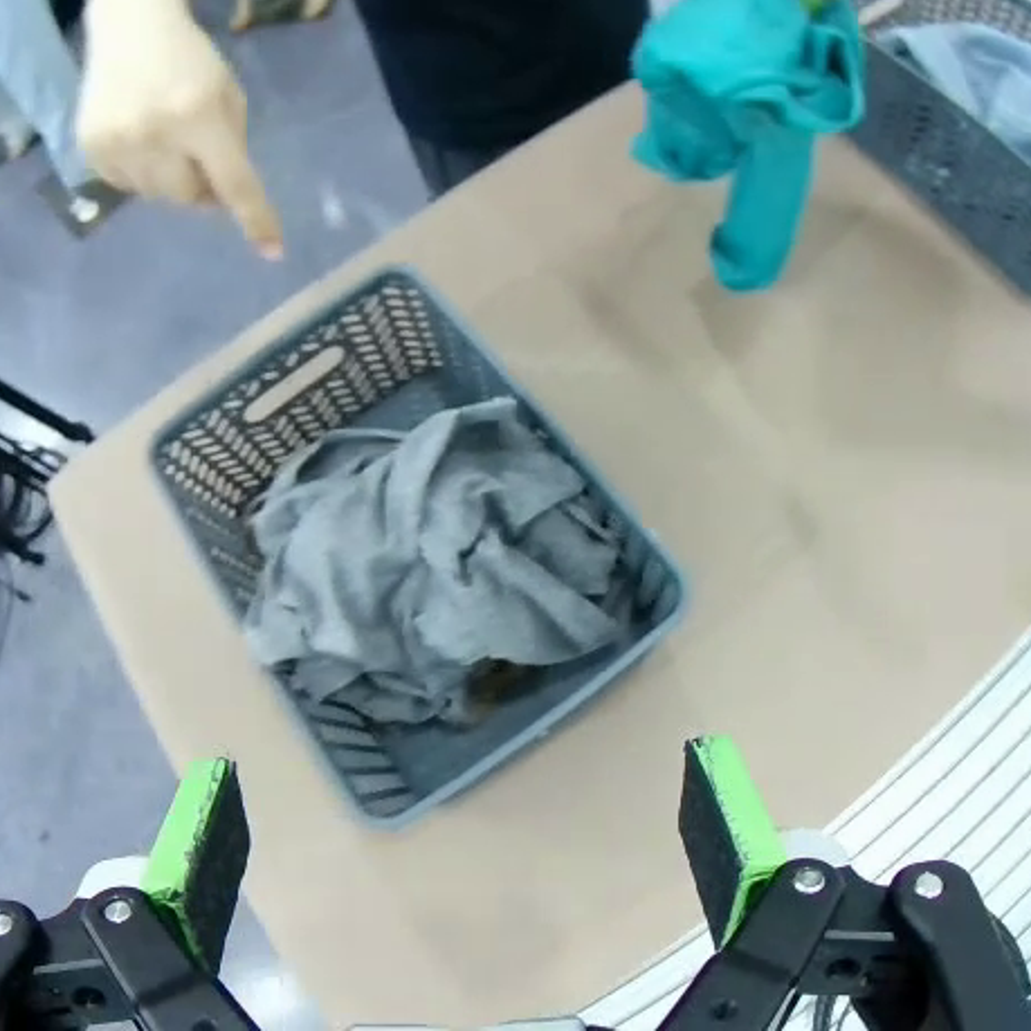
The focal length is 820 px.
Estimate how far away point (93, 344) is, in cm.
187.8
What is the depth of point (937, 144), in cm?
53.1
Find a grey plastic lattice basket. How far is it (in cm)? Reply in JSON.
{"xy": [385, 358], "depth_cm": 59.7}
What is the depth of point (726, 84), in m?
0.35
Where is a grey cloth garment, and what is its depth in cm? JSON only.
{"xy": [439, 549], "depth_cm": 40.8}
